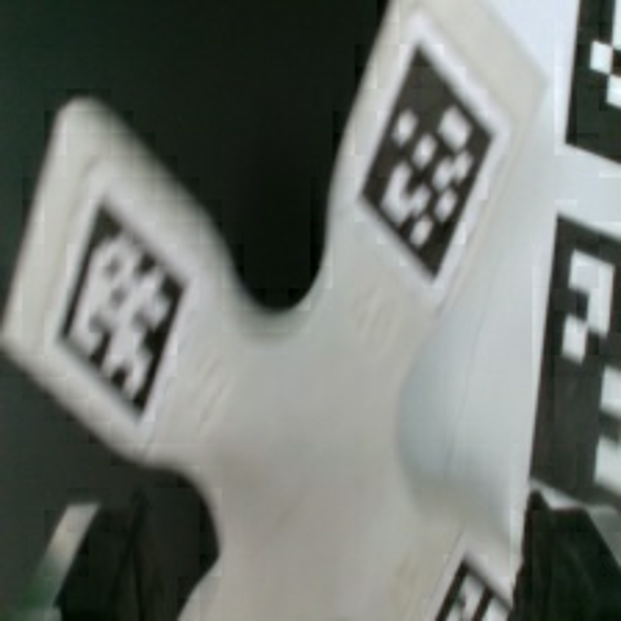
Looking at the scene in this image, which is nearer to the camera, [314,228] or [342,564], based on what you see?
[342,564]

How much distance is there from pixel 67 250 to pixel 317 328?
50 mm

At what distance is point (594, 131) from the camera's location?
142 millimetres

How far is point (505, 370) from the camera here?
133mm

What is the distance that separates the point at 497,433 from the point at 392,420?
0.176 feet

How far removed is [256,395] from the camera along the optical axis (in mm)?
92

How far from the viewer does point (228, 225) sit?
149 mm

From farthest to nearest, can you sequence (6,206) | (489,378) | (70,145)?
(6,206), (489,378), (70,145)

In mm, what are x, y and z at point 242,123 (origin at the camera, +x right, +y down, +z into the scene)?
(-25, -36, 152)

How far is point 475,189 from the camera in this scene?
0.088m

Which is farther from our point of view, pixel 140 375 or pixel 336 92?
pixel 336 92

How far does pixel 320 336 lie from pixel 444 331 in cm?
6.0

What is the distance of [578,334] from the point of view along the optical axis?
13.3cm

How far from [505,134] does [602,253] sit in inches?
2.82

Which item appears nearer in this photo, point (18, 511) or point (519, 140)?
point (519, 140)

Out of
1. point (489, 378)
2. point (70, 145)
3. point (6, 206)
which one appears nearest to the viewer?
point (70, 145)

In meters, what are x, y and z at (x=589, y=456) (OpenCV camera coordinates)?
(0.079, 0.024, 0.127)

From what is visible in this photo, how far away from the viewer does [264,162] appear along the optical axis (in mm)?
151

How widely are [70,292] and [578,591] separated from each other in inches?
3.78

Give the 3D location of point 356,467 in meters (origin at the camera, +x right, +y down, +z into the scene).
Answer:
(0.009, 0.020, 0.094)

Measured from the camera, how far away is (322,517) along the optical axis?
9.6cm

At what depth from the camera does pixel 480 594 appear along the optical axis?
0.100 metres

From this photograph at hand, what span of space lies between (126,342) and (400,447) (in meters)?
0.059
